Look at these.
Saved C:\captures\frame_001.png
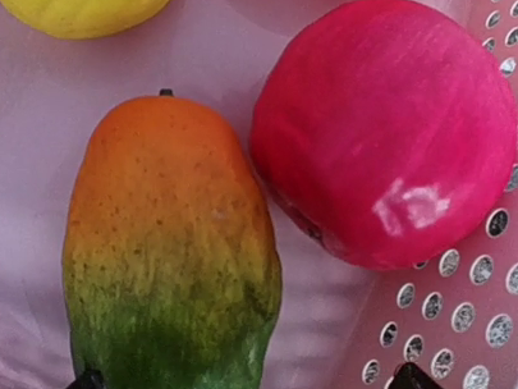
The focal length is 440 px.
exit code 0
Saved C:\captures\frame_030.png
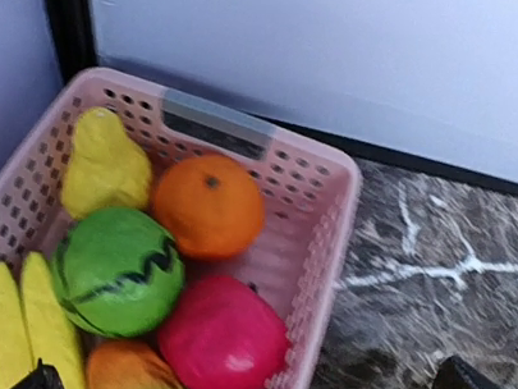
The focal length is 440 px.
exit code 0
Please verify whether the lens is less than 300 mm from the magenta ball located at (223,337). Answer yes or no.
yes
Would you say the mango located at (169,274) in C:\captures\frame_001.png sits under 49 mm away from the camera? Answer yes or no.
no
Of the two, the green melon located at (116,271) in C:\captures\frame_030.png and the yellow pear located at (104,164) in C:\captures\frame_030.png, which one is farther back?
The yellow pear, I'd say.
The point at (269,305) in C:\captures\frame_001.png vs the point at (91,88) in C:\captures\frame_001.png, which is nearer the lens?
The point at (269,305) in C:\captures\frame_001.png is closer to the camera.
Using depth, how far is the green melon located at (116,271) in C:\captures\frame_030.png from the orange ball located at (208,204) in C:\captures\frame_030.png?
It's about 75 mm.
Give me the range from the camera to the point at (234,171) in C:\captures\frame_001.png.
The point at (234,171) in C:\captures\frame_001.png sits about 109 mm away.
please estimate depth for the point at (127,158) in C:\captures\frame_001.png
102 mm from the camera.
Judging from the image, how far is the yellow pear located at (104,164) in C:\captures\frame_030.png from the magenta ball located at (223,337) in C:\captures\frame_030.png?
About 134 mm, straight-line.
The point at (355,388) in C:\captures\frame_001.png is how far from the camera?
146 mm from the camera.
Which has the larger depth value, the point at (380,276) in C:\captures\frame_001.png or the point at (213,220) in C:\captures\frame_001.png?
The point at (380,276) in C:\captures\frame_001.png is the more distant one.
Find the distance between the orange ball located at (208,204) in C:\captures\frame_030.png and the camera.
About 274 mm from the camera.
